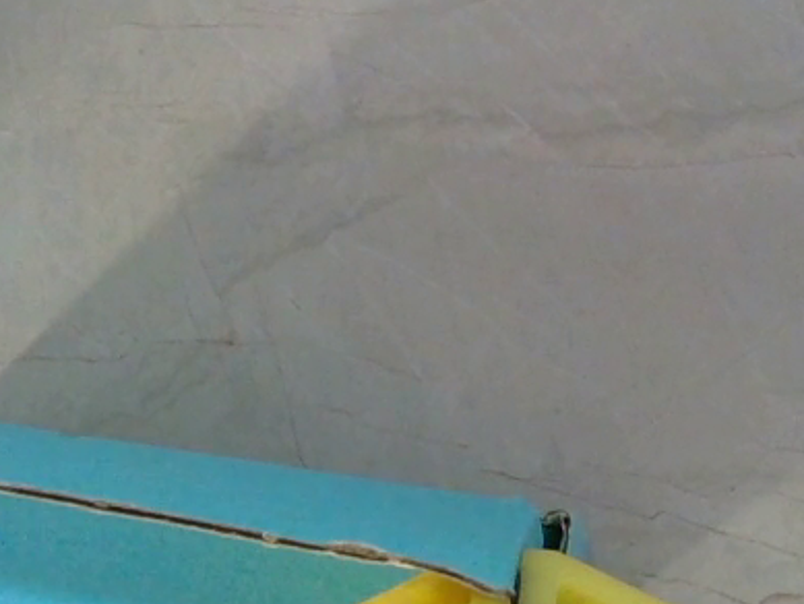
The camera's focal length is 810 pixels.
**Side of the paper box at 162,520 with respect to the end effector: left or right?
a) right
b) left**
b) left

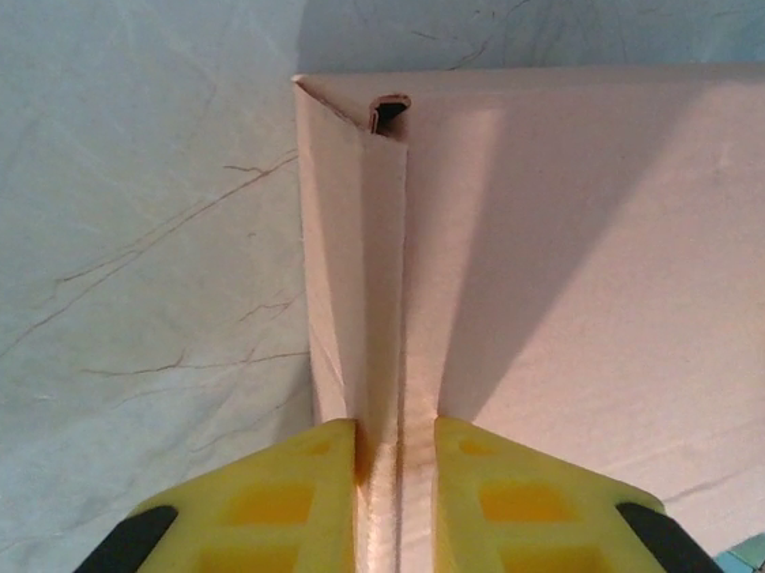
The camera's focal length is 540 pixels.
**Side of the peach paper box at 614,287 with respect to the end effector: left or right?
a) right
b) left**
a) right

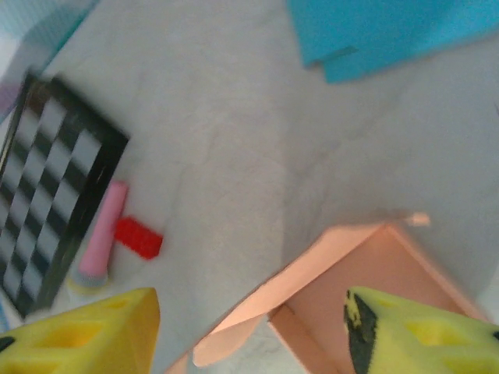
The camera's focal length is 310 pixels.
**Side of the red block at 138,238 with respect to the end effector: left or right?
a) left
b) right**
a) left

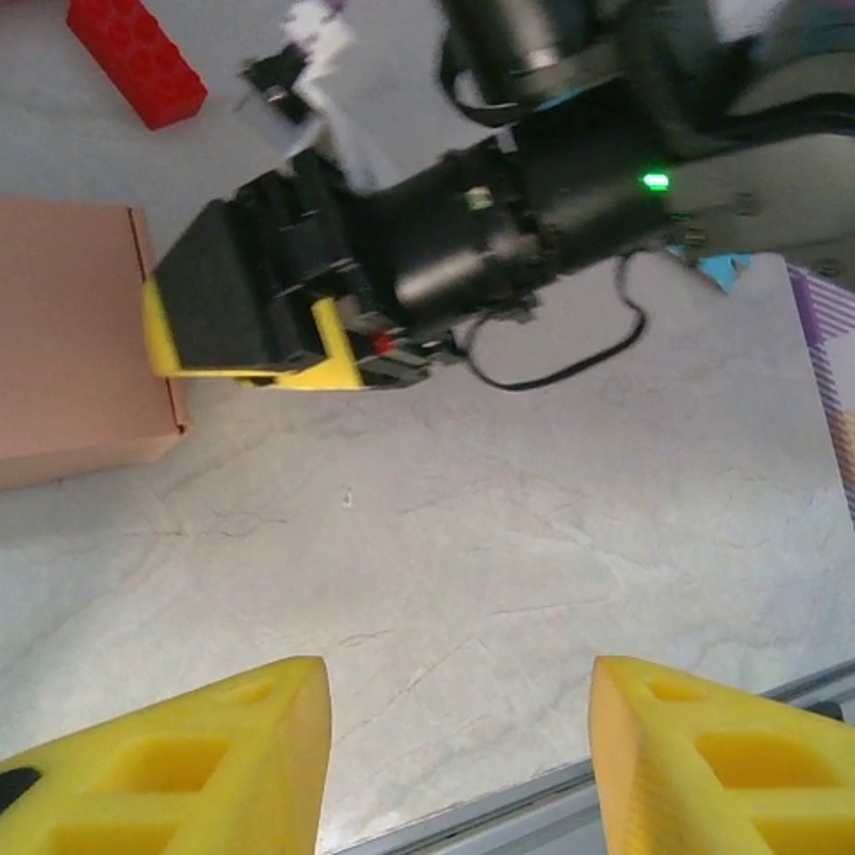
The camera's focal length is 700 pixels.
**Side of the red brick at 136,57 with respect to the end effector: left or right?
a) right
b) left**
b) left

